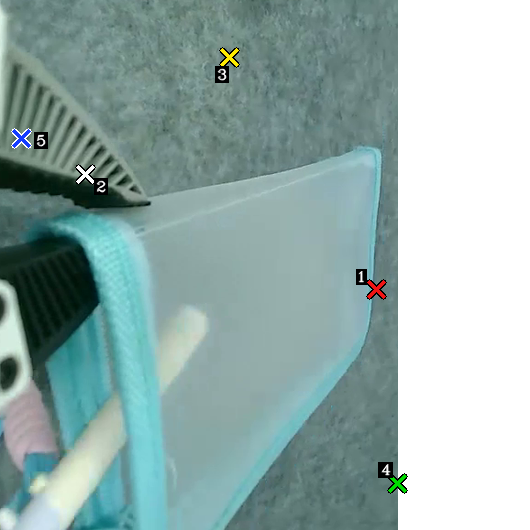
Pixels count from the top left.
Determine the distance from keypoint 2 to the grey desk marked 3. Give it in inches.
5.1

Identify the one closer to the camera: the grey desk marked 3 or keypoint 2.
keypoint 2

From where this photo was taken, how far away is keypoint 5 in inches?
3.0

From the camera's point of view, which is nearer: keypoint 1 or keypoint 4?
keypoint 1

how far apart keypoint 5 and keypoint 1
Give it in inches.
10.7

